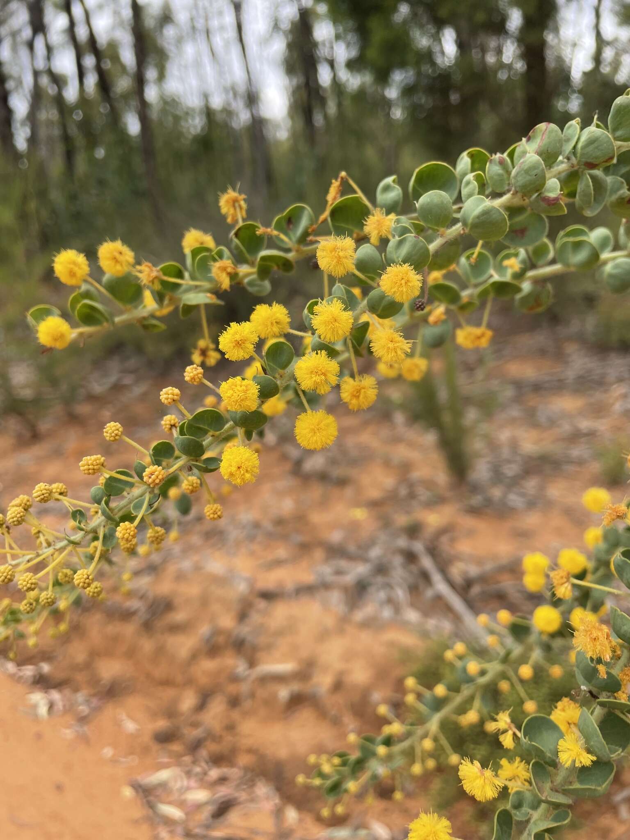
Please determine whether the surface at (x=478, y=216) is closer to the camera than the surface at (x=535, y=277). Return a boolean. True
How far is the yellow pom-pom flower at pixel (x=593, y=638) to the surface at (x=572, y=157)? Approximately 9.9 centimetres
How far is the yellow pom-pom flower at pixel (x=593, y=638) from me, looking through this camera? Approximately 14.5 centimetres
